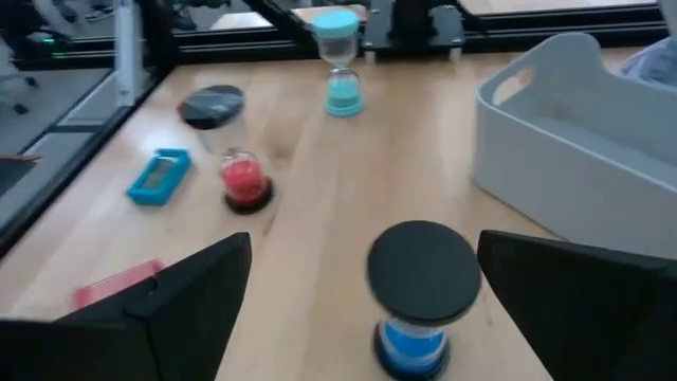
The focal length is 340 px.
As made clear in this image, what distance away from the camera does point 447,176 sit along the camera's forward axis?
30.4 cm

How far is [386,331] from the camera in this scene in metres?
0.199

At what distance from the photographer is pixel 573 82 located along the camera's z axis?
0.999 feet

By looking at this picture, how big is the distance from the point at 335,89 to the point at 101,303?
33.5cm

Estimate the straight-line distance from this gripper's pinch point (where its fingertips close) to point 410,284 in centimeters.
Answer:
3.6

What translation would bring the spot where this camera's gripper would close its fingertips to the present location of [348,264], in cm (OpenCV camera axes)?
(-0.2, 3.6, 14.6)

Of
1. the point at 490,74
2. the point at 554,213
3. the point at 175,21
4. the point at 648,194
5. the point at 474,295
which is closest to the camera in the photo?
the point at 474,295

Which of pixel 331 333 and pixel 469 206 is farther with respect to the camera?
pixel 469 206

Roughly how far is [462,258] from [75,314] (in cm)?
12.5

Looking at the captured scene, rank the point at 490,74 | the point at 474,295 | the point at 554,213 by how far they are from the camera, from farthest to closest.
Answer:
1. the point at 490,74
2. the point at 554,213
3. the point at 474,295

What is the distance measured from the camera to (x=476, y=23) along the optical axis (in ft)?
1.441

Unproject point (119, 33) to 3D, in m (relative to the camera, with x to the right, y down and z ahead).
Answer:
(-0.283, -0.203, 0.445)

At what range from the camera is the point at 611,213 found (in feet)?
0.668

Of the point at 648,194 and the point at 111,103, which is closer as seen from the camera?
the point at 648,194

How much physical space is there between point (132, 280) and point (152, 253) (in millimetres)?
50

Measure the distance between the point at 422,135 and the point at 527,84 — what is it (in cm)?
10.0

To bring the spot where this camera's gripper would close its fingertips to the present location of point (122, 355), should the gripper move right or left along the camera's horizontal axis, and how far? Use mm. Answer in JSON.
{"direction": "left", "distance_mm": 43}

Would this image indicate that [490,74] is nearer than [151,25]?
Yes

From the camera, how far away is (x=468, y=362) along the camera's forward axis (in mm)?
202

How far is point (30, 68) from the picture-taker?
1.846 feet

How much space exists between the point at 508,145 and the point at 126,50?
0.472 meters

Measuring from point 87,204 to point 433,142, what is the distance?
341 mm

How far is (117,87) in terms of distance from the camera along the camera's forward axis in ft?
1.506

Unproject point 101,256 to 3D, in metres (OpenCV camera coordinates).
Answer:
(-0.198, 0.056, 0.287)

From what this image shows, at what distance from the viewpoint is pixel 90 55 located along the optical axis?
0.545m

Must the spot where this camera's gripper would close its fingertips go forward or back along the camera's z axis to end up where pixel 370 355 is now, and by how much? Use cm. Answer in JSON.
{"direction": "forward", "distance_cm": 10.1}

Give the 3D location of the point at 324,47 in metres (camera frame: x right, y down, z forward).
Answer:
(-0.012, -0.137, 0.332)
